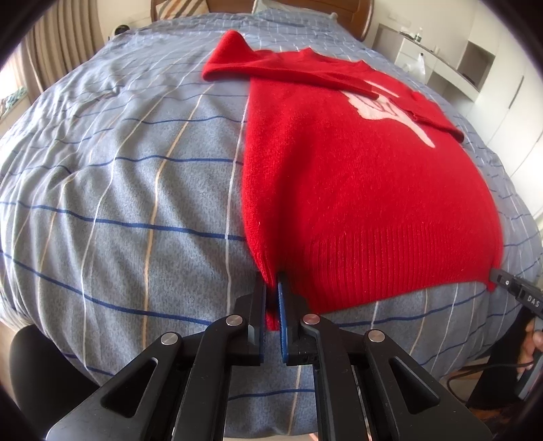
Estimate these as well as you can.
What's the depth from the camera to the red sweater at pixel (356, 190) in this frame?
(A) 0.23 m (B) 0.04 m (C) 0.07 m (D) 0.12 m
(D) 0.12 m
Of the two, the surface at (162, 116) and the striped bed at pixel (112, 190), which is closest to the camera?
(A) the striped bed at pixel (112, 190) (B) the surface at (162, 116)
(A) the striped bed at pixel (112, 190)
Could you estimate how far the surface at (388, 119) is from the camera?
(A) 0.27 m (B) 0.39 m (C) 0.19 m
(C) 0.19 m
